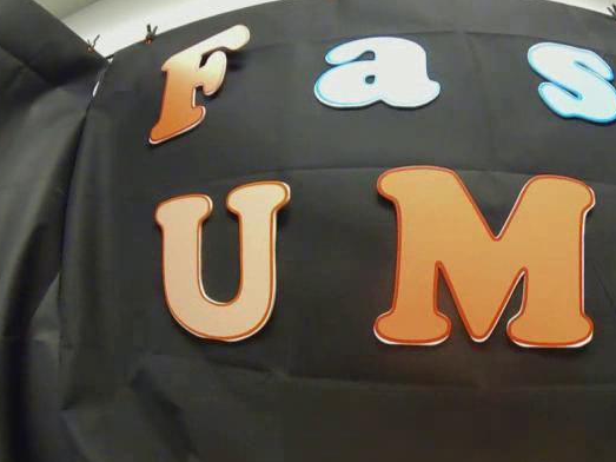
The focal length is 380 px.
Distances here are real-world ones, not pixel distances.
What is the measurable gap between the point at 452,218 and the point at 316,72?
42.7cm

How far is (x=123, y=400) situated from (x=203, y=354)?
24.2 centimetres

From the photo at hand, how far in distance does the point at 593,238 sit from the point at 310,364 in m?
0.536

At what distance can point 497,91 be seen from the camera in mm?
595

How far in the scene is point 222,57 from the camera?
785 mm

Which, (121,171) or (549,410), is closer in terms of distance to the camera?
(549,410)

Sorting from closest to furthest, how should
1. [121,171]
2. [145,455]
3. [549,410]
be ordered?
[549,410], [145,455], [121,171]

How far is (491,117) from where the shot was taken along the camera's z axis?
0.587 meters

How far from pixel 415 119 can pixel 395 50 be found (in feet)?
0.677

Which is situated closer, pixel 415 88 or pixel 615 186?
pixel 615 186

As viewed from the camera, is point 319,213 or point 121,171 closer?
point 319,213

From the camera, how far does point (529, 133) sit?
55.7 centimetres

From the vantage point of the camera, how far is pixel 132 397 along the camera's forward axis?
26.10 inches

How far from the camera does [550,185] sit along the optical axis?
1.737ft

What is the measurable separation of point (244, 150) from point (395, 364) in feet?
1.661

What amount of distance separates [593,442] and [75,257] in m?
1.110

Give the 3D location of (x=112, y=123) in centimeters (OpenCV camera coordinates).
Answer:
(-49.6, -34.2, 84.8)

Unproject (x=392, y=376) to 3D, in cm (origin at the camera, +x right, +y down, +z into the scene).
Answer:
(13.4, 25.7, 53.8)

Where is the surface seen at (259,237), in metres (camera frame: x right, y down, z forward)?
(-0.082, 0.011, 0.636)

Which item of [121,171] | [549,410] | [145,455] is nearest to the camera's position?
[549,410]

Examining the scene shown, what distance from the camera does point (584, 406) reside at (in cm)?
44.0

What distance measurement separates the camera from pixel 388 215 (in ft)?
1.965

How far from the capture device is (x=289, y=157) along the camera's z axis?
0.663m
